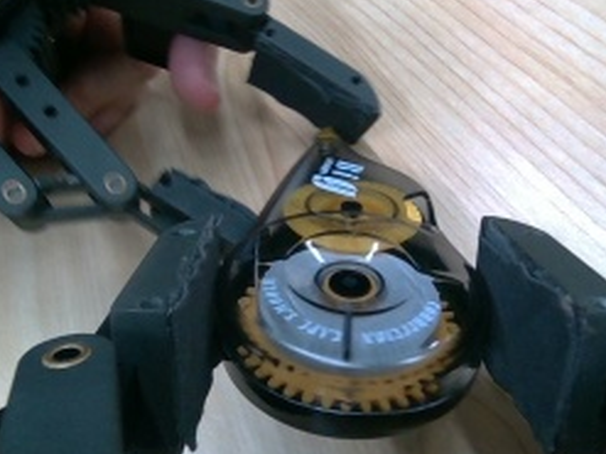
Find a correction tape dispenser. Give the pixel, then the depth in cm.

(344, 347), 7.6 centimeters

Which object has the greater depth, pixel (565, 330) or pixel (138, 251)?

pixel (138, 251)

